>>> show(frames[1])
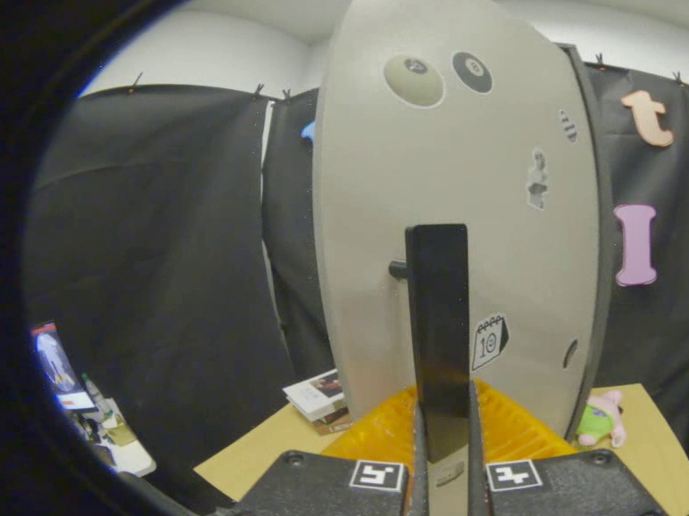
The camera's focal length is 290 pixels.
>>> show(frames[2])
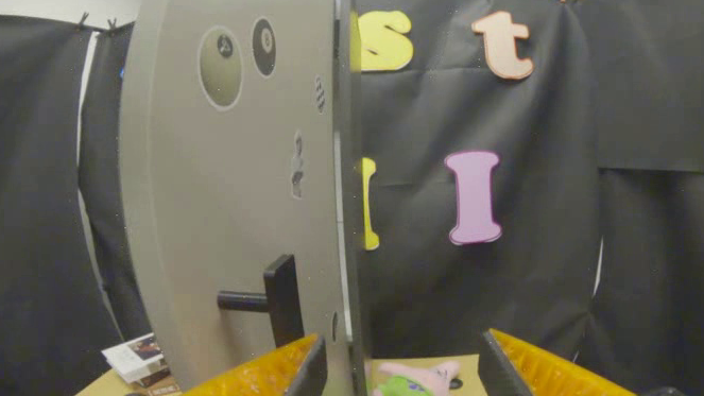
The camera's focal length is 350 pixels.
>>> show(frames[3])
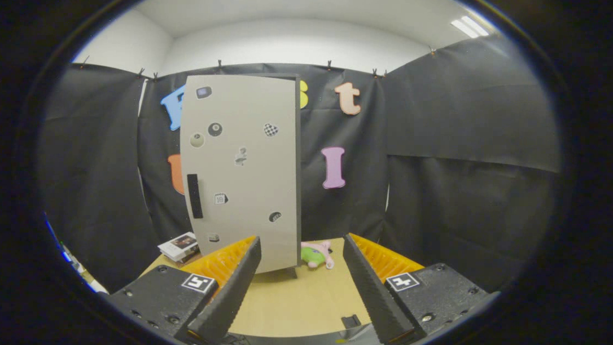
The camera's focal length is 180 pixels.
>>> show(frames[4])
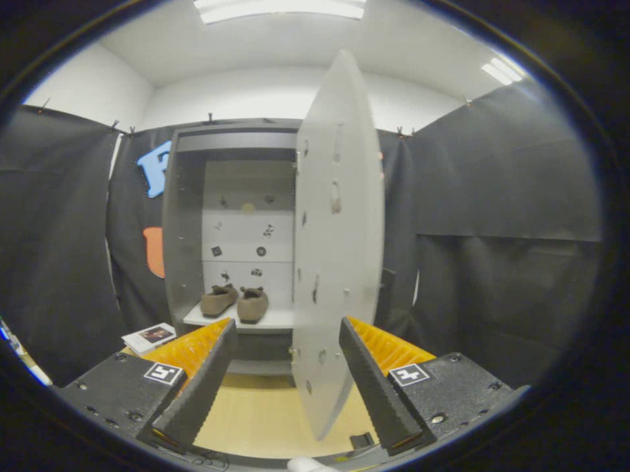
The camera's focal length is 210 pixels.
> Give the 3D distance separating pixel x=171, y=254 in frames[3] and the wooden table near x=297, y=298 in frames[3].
24.4 inches
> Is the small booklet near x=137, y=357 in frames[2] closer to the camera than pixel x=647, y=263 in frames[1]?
no
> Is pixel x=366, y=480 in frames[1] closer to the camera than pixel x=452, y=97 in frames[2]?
yes
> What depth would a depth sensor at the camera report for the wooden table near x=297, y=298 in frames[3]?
21.0 inches
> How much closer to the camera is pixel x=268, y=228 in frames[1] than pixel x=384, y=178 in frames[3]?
10.5 inches
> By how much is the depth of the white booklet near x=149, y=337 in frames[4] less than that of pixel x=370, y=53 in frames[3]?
21.5 inches
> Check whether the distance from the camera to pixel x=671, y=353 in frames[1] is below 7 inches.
no
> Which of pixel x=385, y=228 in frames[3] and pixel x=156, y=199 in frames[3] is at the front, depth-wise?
pixel x=156, y=199 in frames[3]
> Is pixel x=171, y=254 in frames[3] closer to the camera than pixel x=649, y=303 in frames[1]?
no
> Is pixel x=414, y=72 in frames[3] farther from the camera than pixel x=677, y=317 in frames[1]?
yes
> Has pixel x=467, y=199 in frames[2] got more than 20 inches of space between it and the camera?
yes
